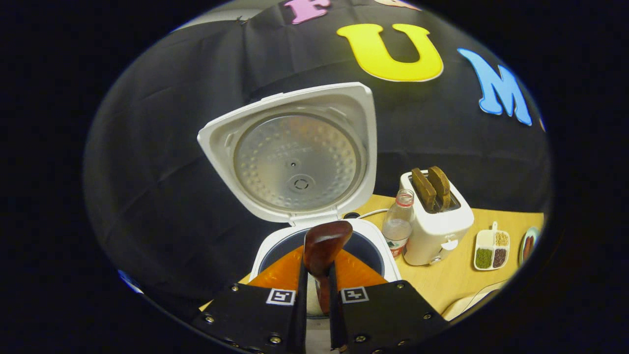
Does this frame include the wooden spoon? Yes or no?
Yes
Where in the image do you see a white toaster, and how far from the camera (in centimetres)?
(435,226), 20 cm
